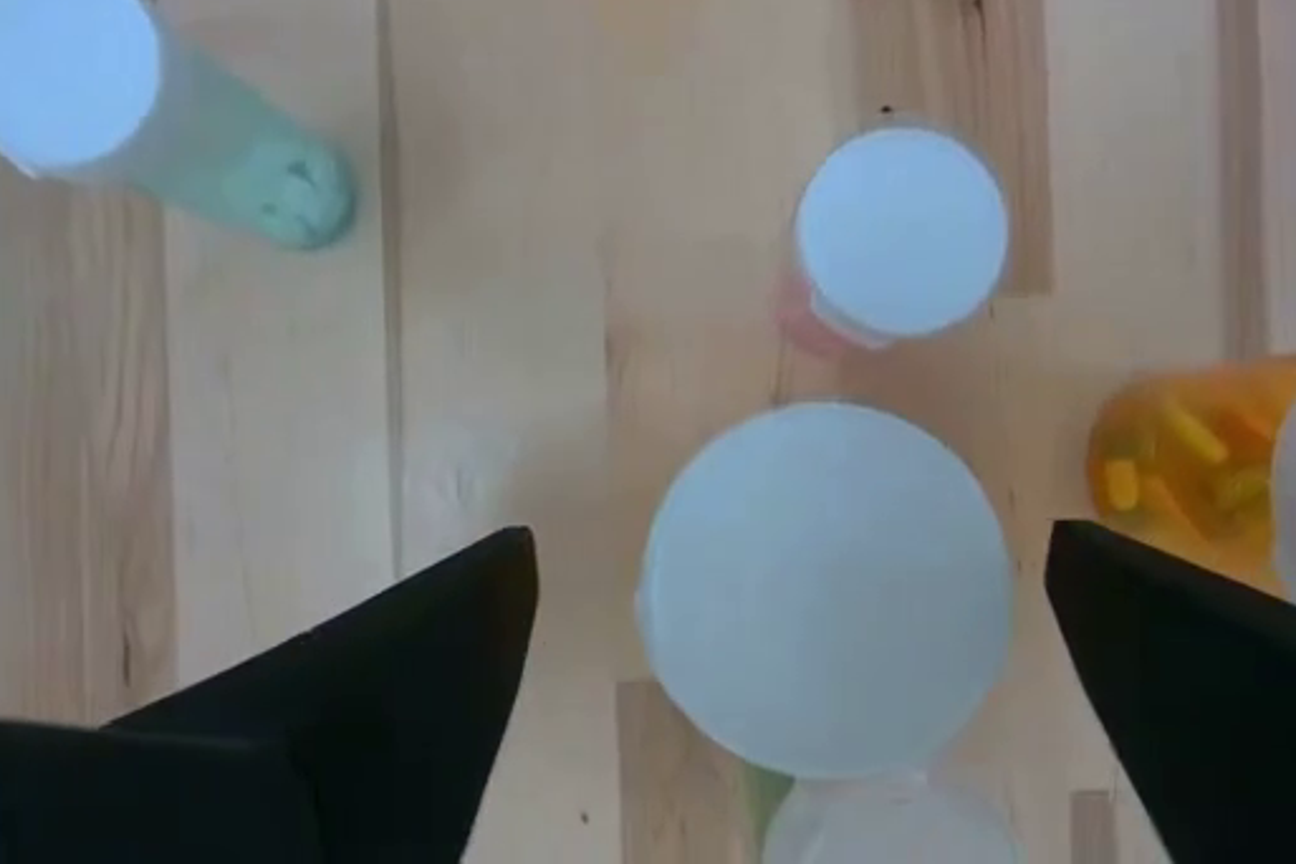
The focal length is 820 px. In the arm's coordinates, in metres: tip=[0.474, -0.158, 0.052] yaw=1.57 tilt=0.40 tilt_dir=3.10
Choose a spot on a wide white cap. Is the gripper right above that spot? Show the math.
Wide white cap: pixel (56, 56)
Spot straight below the gripper: (788, 559)
Gap right in the picture ≈ -0.091 m
Gap up in the picture ≈ 0.063 m
Picture right, in the arm's axes = (cos(yaw), sin(yaw)) = (cos(1.57), sin(1.57)) = (0.001, 1.000)
Picture up, in the arm's axes = (-sin(yaw), cos(yaw)) = (-1.000, 0.001)
Move = gap right · picture right + gap up · picture up = -0.091 · (0.001, 1.000) + 0.063 · (-1.000, 0.001) = (-0.063, -0.091) m
New position = tip + move = (0.474, -0.158) + (-0.063, -0.091) = (0.411, -0.249) m
Length of the move = √((-0.063)² + (-0.091)²) = 0.111 m
Lined up (within 0.02 m)? 0.111 ≥ 0.02, so no
